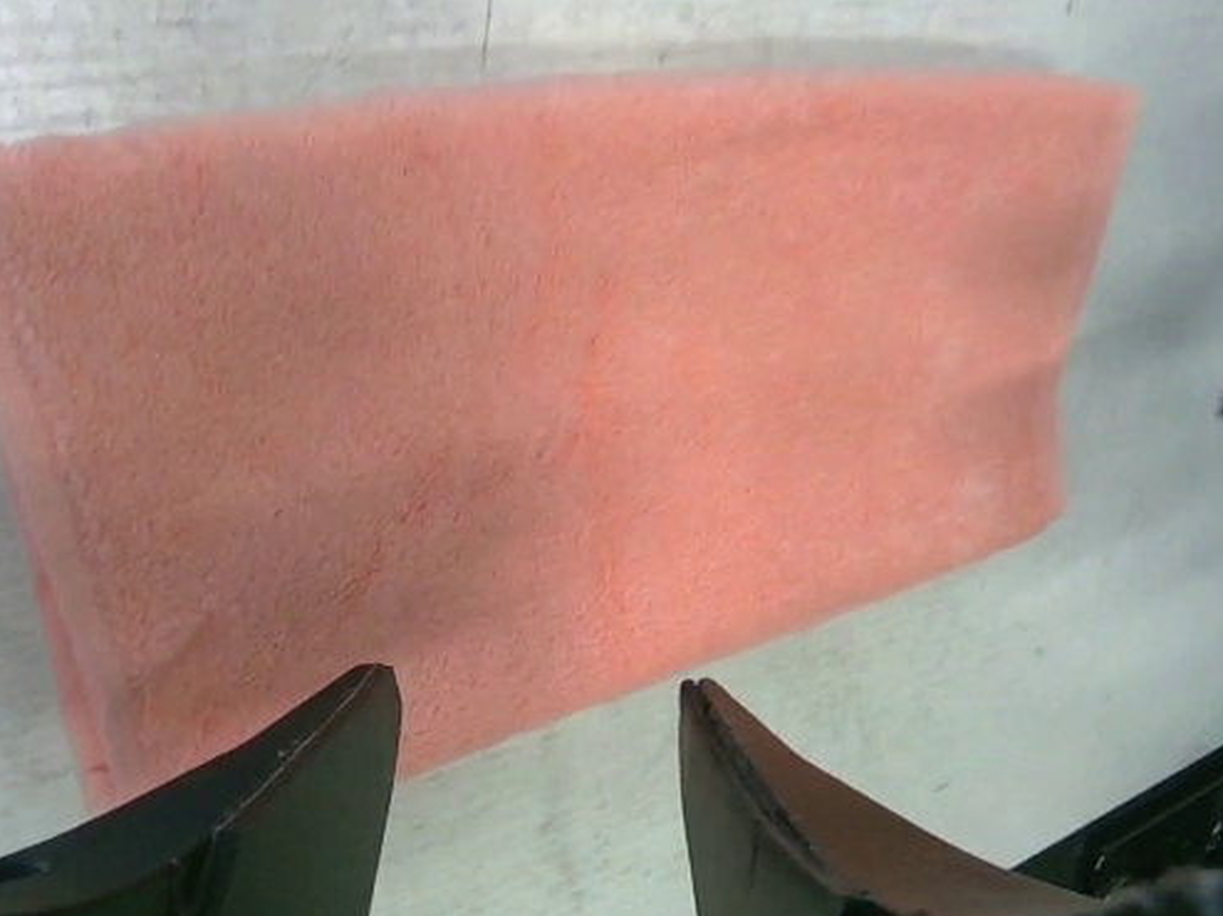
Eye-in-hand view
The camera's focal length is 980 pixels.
Question: Estimate the orange towel's real width, not how big it looks in the image.
Answer: 5.0 inches

Question: What distance is the orange towel from the camera at?
Answer: Somewhere near 7.5 inches.

